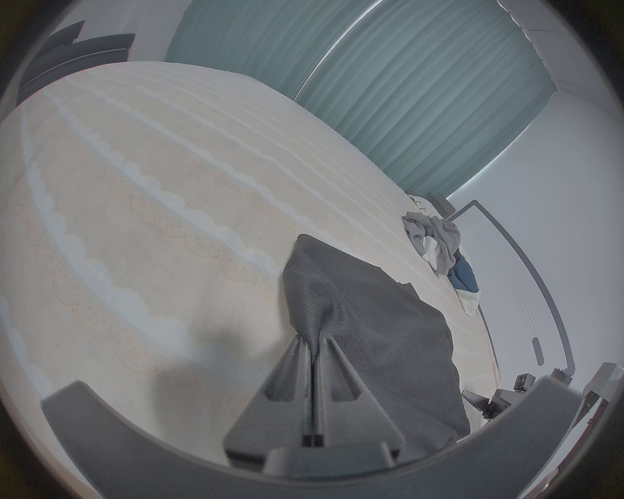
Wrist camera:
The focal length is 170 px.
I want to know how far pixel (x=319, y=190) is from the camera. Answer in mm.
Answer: 253 millimetres
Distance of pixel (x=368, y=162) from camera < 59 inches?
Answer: yes
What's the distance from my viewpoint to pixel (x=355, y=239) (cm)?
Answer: 23.2 centimetres
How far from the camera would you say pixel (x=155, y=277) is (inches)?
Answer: 3.0 inches
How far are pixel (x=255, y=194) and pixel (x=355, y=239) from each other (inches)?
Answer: 5.6 inches
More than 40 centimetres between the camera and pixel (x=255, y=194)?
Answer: no
